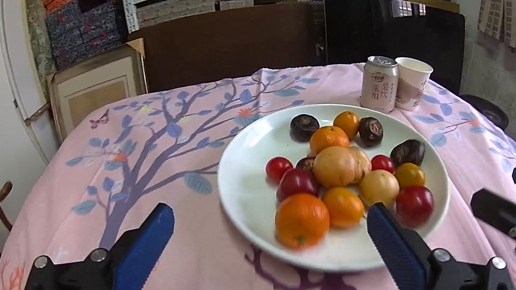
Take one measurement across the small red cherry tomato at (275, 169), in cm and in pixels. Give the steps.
Real span ~ 3.1 cm
Endpoints: (267, 179), (286, 158)
Apparent span = sqrt((286 - 267)**2 + (179 - 158)**2) = 28 px
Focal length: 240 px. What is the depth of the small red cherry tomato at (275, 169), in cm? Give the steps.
Distance = focal length * real span / apparent span = 240 * 3.1 / 28 = 26.6 cm
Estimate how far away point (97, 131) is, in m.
0.412
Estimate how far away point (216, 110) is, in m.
0.427
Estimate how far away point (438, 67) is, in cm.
109.1
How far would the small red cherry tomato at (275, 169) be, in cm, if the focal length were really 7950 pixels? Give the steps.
Distance = focal length * real span / apparent span = 7950 * 3.1 / 28 = 880.2 cm
